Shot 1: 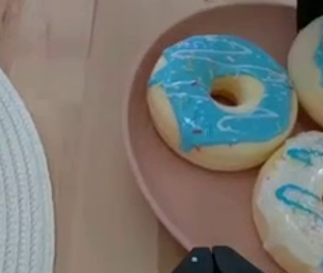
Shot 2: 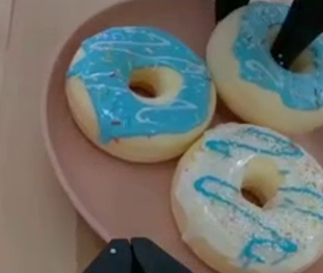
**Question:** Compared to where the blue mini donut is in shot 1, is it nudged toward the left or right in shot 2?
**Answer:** Left.

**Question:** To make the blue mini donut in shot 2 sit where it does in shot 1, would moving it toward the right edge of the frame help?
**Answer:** Yes.

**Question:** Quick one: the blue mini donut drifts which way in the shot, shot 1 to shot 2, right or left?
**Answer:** Left.

